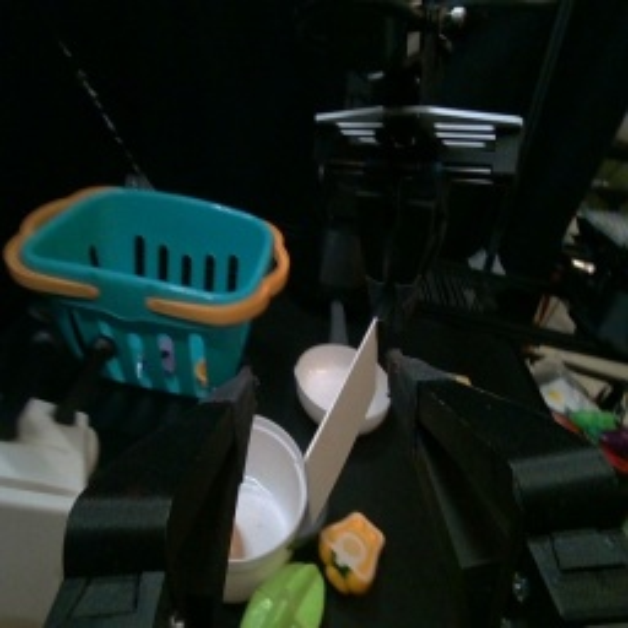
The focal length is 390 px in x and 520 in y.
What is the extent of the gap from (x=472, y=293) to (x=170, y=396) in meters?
0.671

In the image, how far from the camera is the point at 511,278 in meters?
0.901

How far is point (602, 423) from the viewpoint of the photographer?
91.9cm

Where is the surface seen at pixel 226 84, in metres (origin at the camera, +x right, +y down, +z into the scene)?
(-0.188, -0.371, 0.813)

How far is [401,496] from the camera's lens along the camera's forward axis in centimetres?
42.5

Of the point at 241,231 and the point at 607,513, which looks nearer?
the point at 607,513

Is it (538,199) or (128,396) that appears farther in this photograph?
(538,199)

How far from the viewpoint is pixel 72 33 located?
631mm

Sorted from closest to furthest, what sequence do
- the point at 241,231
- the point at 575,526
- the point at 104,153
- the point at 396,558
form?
the point at 575,526 → the point at 396,558 → the point at 241,231 → the point at 104,153

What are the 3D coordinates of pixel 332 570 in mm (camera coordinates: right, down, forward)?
(15, 168, 338)

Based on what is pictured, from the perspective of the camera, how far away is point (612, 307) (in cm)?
71.3

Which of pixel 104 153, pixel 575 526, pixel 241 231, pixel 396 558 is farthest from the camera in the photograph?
pixel 104 153

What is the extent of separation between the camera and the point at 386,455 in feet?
1.518

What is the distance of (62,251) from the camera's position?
45.3cm

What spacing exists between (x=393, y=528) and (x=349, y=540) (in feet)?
0.207

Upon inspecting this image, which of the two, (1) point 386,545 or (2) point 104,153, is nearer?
(1) point 386,545

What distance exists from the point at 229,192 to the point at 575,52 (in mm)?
748

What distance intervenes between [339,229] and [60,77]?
49.0 cm

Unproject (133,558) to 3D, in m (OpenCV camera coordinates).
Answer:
(-0.033, 0.033, 0.069)

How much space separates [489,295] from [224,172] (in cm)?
64.5

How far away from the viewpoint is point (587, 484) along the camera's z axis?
0.235 feet

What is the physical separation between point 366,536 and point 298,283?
1.282 feet

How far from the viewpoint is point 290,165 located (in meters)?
0.877
